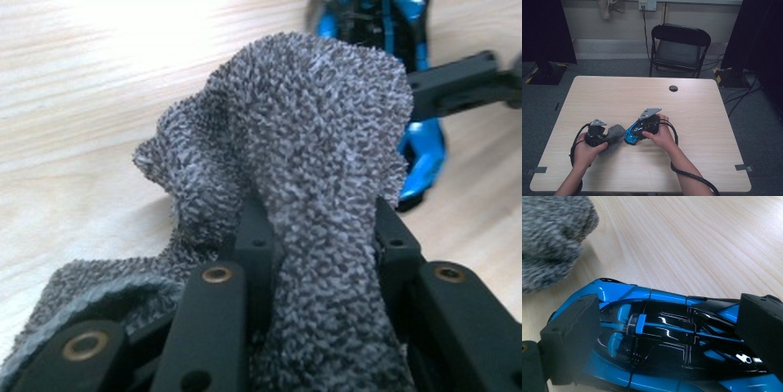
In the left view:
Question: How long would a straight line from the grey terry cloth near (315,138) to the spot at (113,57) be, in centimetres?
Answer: About 14.1 cm.

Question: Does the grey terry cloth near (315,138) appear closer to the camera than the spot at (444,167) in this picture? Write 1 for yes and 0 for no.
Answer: 1

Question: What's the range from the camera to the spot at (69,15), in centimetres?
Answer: Around 17.6 cm.

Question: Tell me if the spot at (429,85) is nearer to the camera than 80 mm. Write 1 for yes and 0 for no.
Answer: 0

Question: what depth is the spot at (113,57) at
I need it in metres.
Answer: About 0.171 m from the camera.

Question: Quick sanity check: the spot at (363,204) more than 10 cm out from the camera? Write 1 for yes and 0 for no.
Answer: 0

